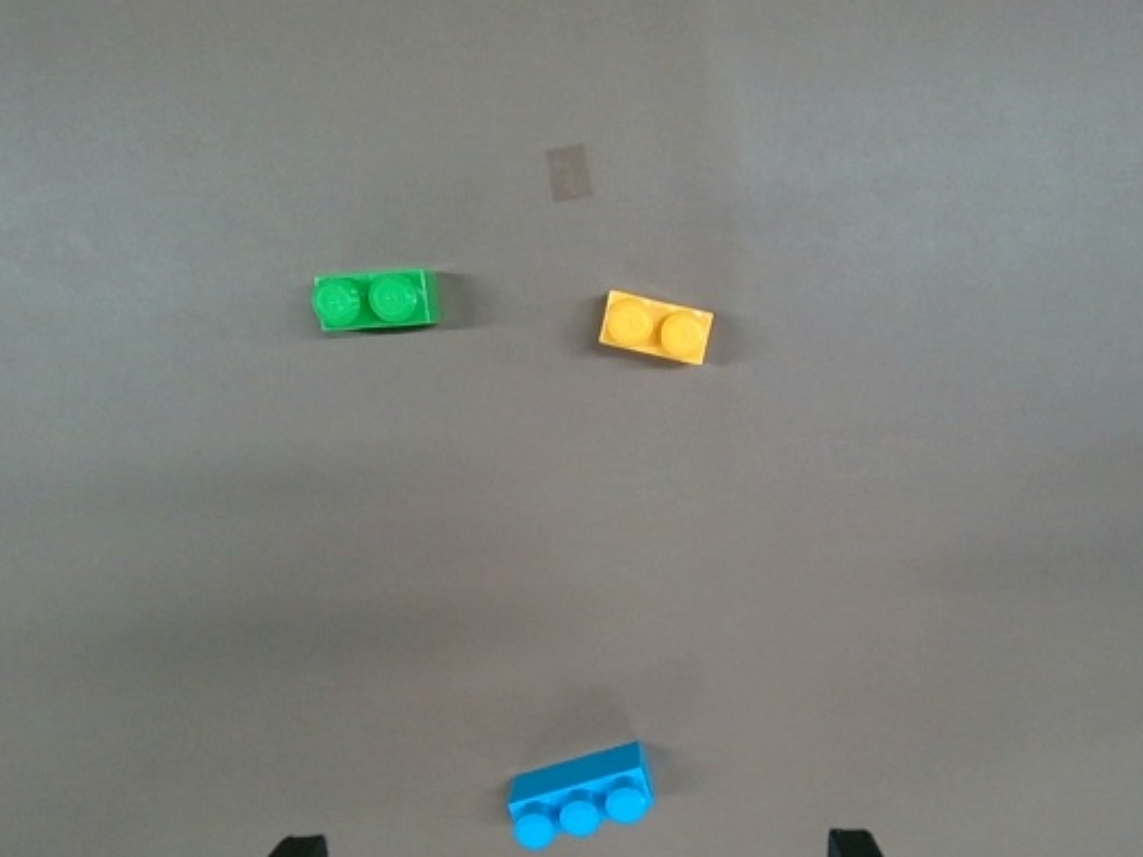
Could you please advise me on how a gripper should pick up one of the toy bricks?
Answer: Close the jaws gently on the two long, flat sides of the brick, keeping clear of the round studs.
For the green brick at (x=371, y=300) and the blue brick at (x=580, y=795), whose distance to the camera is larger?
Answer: The blue brick
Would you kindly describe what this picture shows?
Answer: Three toy building bricks, one green, one yellow and one blue, lie spread out on a plain grey surface, with two dark gripper tips just visible at the bottom edge.
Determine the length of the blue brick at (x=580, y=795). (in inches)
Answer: About 4.0 in
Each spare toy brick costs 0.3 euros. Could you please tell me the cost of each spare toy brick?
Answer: Each spare toy brick costs 0.3 euros.
